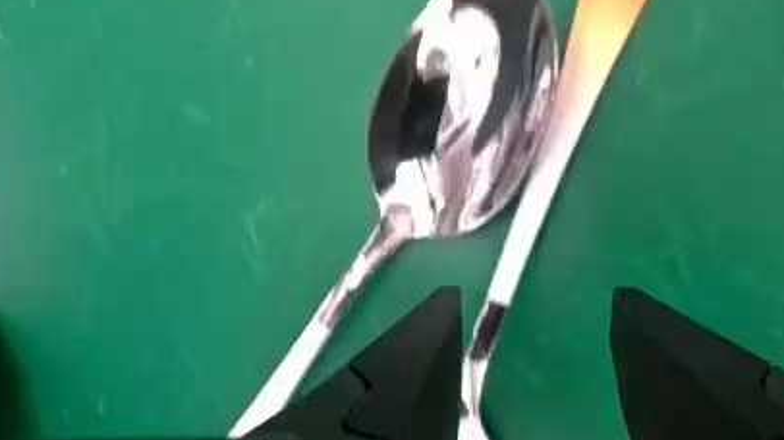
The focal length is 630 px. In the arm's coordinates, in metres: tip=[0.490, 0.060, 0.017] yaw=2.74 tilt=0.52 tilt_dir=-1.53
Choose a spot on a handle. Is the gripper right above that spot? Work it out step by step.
Handle: at (392, 226)
Going straight down, the gripper lands at: (544, 313)
Offset right in the picture ≈ -0.030 m
Offset up in the picture ≈ 0.017 m
Picture right, in the arm's axes = (cos(yaw), sin(yaw)) = (cos(2.74), sin(2.74)) = (-0.920, 0.391)
Picture up, in the arm's axes = (-sin(yaw), cos(yaw)) = (-0.391, -0.920)
Move = offset right × picture right + offset up × picture up = -0.030 × (-0.920, 0.391) + 0.017 × (-0.391, -0.920) = (0.021, -0.027) m
Goal = tip + move = (0.490, 0.060) + (0.021, -0.027) = (0.511, 0.033) m
Length of the move = √(0.021² + (-0.027)²) = 0.034 m
Lined up (within 0.02 m)? 0.034 ≥ 0.02, so no
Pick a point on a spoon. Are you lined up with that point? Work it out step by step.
Spoon: at (466, 93)
Going straight down, the gripper lands at: (544, 313)
Offset right in the picture ≈ -0.013 m
Offset up in the picture ≈ 0.041 m
Picture right, in the arm's axes = (cos(yaw), sin(yaw)) = (cos(2.74), sin(2.74)) = (-0.920, 0.391)
Picture up, in the arm's axes = (-sin(yaw), cos(yaw)) = (-0.391, -0.920)
Move = offset right × picture right + offset up × picture up = -0.013 × (-0.920, 0.391) + 0.041 × (-0.391, -0.920) = (-0.004, -0.043) m
Goal = tip + move = (0.490, 0.060) + (-0.004, -0.043) = (0.486, 0.017) m
Length of the move = √((-0.004)² + (-0.043)²) = 0.043 m
Lined up (within 0.02 m)? 0.043 ≥ 0.02, so no
